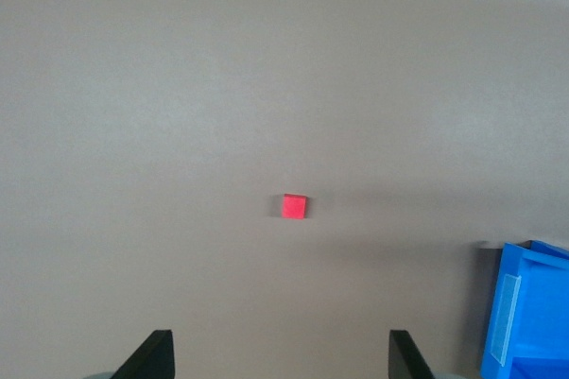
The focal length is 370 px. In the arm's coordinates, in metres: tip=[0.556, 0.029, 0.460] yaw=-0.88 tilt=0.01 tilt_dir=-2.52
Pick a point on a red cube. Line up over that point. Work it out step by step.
Red cube: pixel (295, 206)
Spot straight below the gripper: (299, 225)
Offset right in the picture ≈ -0.006 m
Offset up in the picture ≈ 0.035 m
Picture right, in the arm's axes = (cos(yaw), sin(yaw)) = (cos(-0.88), sin(-0.88)) = (0.637, -0.771)
Picture up, in the arm's axes = (-sin(yaw), cos(yaw)) = (0.771, 0.637)
Move = offset right × picture right + offset up × picture up = -0.006 × (0.637, -0.771) + 0.035 × (0.771, 0.637) = (0.023, 0.027) m
Goal = tip + move = (0.556, 0.029) + (0.023, 0.027) = (0.579, 0.056) m
Length of the move = √(0.023² + 0.027²) = 0.035 m
Already lined up (within 0.02 m)? 0.035 ≥ 0.02, so no
